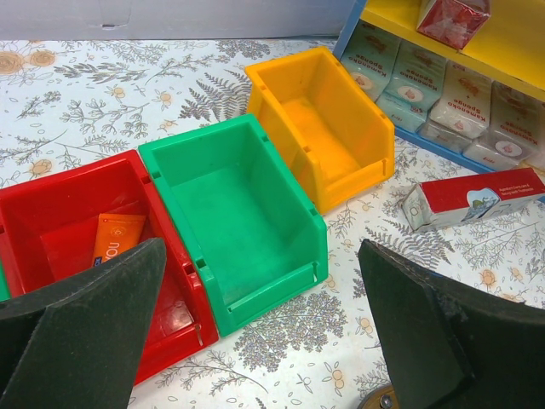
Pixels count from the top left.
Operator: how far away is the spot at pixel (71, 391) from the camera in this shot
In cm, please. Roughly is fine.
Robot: 8 centimetres.
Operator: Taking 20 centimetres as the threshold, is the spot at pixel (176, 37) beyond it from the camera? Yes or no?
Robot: yes
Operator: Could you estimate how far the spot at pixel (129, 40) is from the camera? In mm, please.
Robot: 464 millimetres.
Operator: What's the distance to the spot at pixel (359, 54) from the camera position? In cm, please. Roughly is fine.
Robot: The camera is 44 centimetres from the spot at pixel (359, 54).
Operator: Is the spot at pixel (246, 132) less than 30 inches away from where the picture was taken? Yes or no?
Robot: yes
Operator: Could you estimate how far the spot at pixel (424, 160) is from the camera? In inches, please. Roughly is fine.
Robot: The spot at pixel (424, 160) sits about 19 inches away.
